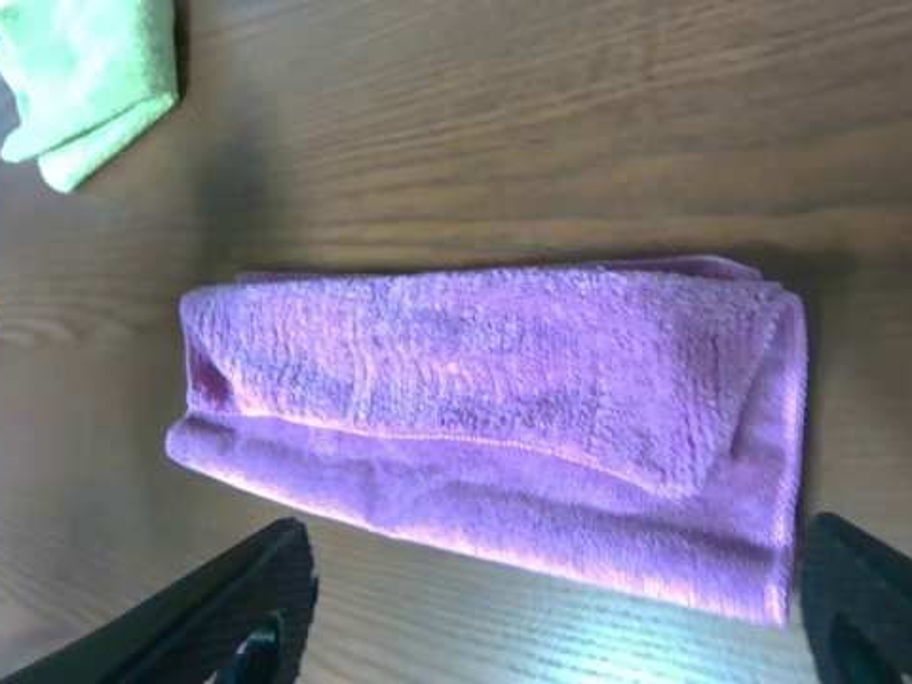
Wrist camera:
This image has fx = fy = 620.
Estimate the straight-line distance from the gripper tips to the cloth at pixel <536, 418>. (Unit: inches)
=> 5.1 inches from the fingertips.
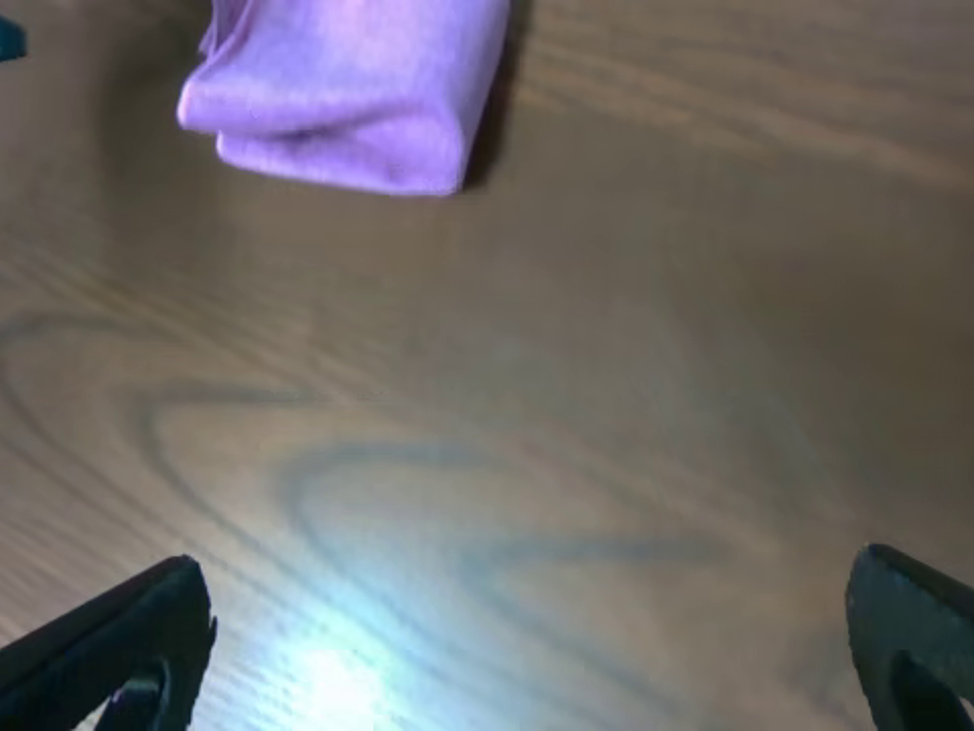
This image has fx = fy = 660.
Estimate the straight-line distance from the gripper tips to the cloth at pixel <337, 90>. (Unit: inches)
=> 11.0 inches from the fingertips.
